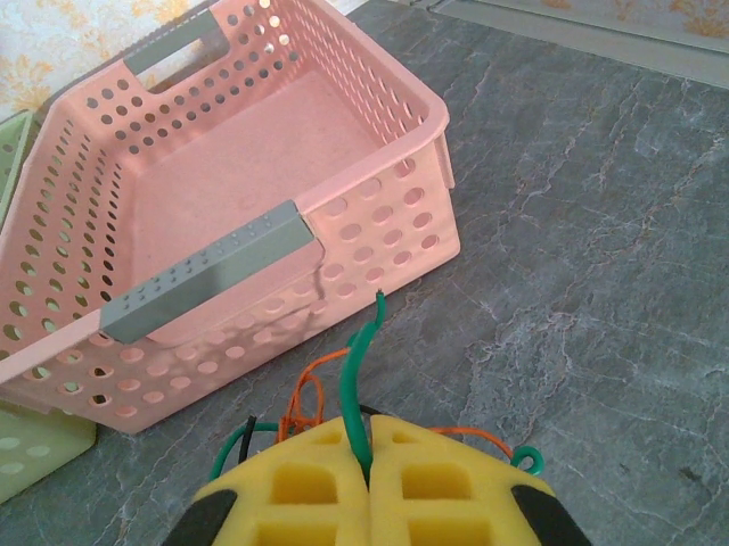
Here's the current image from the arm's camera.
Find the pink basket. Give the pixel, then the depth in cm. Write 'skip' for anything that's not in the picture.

(228, 172), 34.7 cm

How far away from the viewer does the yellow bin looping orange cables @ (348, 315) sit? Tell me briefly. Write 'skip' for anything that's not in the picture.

skip

